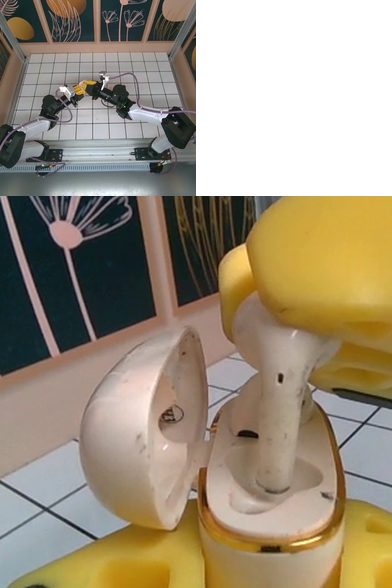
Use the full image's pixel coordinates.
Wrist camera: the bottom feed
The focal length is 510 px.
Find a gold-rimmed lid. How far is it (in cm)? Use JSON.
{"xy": [142, 428], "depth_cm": 6.7}
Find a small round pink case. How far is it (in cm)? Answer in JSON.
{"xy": [266, 556], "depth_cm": 6.5}
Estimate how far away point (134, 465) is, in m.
0.066
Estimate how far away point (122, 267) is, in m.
0.663
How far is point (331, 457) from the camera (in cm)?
8.0
